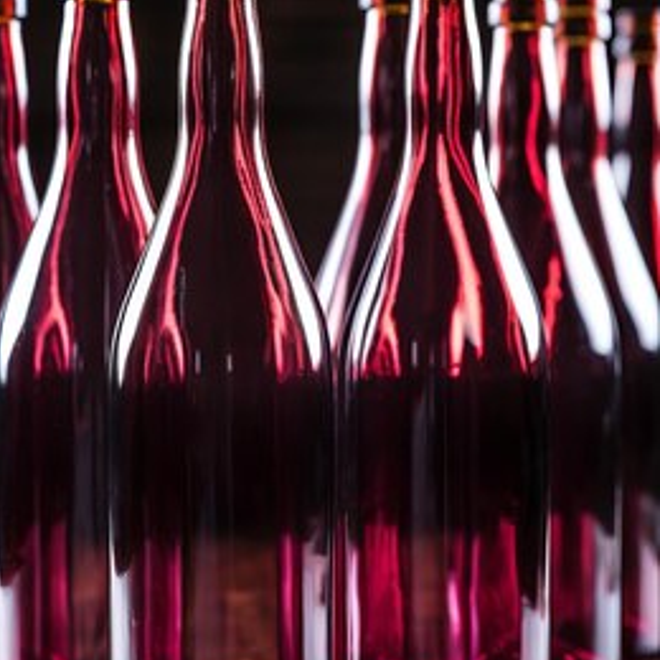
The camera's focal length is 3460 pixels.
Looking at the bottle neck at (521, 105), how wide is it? 0.03m.
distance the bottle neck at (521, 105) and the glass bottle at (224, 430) 0.24m.
